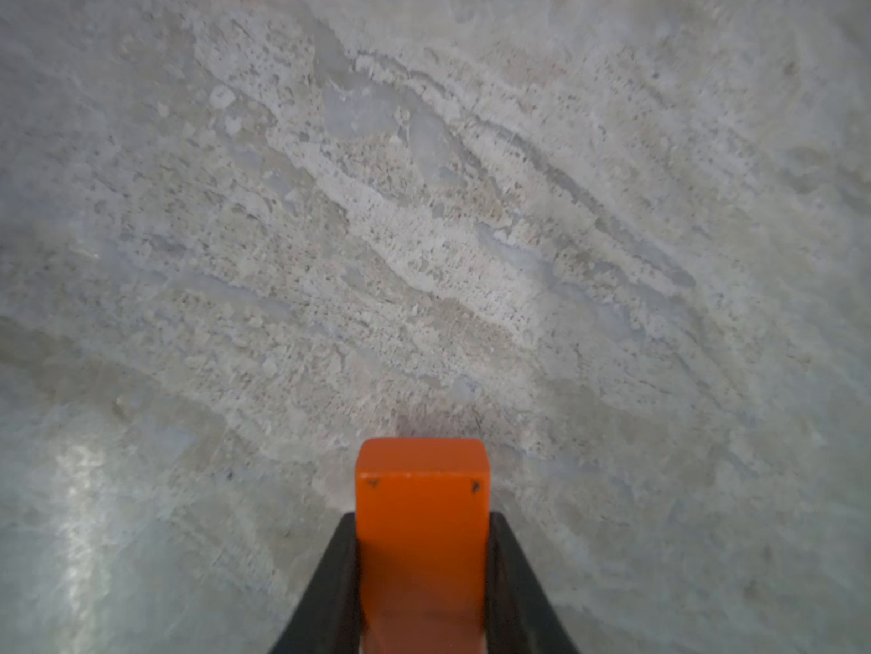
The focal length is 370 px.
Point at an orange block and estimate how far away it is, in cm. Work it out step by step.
Pixel: (421, 479)
Edge pixels: (358, 546), (486, 546)
Size in the image = 486 − 358 = 128 px
Actual size ≈ 2.8 cm
Distance from the camera = focal length × actual size / size in the image = 370 × 2.8 / 128 = 8.1 cm
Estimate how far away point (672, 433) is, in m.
0.130
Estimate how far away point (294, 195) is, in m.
0.106
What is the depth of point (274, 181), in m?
0.105
